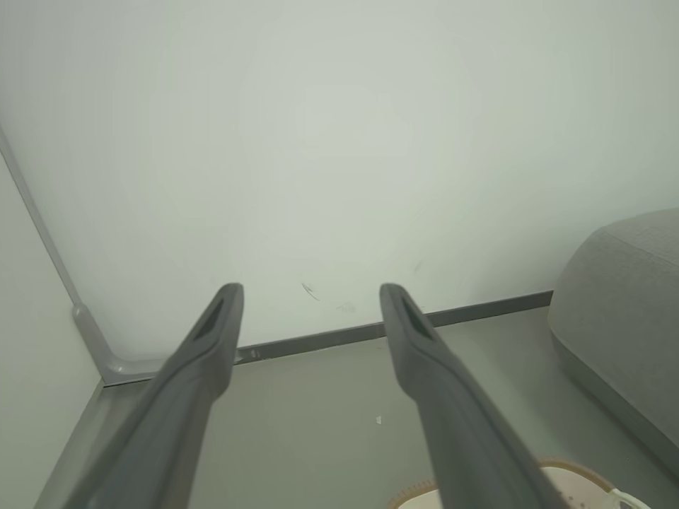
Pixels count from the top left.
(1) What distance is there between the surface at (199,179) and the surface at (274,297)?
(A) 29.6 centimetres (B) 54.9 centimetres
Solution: A
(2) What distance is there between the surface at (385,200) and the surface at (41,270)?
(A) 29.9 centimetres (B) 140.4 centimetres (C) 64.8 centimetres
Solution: C
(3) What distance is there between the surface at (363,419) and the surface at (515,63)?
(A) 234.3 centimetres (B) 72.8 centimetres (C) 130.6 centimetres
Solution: B
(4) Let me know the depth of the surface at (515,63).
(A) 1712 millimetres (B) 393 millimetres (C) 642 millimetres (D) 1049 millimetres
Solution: C
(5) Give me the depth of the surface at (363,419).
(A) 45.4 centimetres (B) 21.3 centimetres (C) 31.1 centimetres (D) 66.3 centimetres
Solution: D
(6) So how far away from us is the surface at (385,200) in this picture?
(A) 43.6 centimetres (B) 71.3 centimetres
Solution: B
